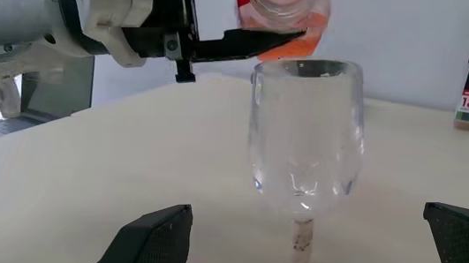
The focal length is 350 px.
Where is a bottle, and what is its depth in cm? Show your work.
Location: (276, 1)
Edges: (238, 15), (329, 15)
Apparent size = 329 - 238 = 91 px
Real size ≈ 5.3 cm
Depth = focal length * real size / apparent size = 350 * 5.3 / 91 = 20.4 cm
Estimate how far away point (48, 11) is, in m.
0.195
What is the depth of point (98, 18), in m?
0.168
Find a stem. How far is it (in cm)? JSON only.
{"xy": [305, 227], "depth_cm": 21.9}
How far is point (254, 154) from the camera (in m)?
0.194
